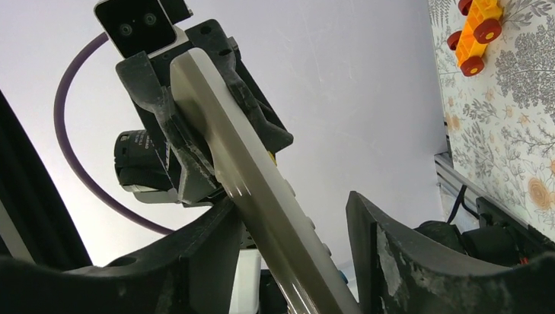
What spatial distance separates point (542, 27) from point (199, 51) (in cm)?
34.3

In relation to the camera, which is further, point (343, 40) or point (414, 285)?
point (343, 40)

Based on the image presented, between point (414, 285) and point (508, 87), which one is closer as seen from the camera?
point (414, 285)

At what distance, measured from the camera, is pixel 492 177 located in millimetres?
478

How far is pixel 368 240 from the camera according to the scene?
10.2 centimetres

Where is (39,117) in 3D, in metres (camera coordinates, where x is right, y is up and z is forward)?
(-0.545, 0.091, 0.785)

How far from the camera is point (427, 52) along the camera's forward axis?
673 mm

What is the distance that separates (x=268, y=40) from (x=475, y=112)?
1.392 ft

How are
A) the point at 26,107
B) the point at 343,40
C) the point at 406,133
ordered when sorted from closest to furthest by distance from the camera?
1. the point at 343,40
2. the point at 406,133
3. the point at 26,107

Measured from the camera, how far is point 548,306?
3.3cm

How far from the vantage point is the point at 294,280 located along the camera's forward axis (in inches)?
4.37

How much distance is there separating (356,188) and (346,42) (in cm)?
33.2

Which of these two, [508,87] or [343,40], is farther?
[343,40]

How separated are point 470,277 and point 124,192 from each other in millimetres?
881

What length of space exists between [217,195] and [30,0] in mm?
772

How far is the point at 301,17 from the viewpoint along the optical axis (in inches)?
26.66

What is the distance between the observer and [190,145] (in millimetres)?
132

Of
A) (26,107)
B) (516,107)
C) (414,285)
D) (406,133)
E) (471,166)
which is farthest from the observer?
(26,107)

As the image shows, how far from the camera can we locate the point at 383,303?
0.086 metres

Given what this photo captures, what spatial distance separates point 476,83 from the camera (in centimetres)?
45.6

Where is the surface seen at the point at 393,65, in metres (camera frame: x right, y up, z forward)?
(0.247, 0.197, 0.687)

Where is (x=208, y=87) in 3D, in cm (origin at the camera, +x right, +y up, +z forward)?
(-2.6, 2.7, 12.9)

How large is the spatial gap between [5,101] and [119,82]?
0.272 m
